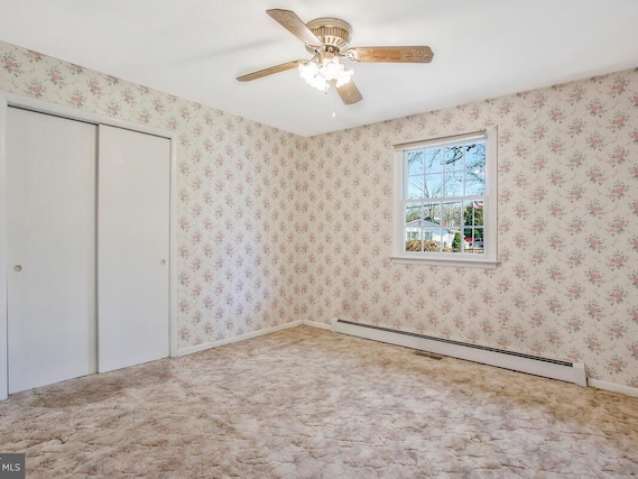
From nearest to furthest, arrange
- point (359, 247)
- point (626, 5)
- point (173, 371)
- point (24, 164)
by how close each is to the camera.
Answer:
point (626, 5) < point (24, 164) < point (173, 371) < point (359, 247)

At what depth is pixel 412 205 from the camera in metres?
4.01

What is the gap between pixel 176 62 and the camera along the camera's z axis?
2.71 m

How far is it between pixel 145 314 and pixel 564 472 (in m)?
3.10

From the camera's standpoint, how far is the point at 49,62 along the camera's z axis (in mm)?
2635

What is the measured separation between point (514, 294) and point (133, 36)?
11.6ft

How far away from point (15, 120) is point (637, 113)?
4.45 metres

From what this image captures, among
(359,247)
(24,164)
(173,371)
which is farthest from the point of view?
(359,247)

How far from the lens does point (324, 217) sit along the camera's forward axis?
4564 mm

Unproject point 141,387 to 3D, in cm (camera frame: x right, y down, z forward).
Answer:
(-131, 110, 271)

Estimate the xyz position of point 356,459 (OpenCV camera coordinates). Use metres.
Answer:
(0.19, 1.13, 1.92)

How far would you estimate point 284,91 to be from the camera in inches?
128

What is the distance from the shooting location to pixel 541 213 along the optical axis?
3.18 m

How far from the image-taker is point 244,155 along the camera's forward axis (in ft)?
13.3

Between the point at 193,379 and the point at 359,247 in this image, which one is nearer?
the point at 193,379

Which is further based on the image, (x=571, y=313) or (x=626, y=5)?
(x=571, y=313)

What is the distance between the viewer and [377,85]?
3.13 metres

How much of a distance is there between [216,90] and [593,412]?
12.1 feet

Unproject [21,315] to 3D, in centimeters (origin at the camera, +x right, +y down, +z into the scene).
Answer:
(-210, 54, 256)

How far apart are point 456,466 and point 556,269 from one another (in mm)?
1958

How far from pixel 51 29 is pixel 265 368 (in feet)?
9.37

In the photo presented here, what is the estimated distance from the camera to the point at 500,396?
2.70m
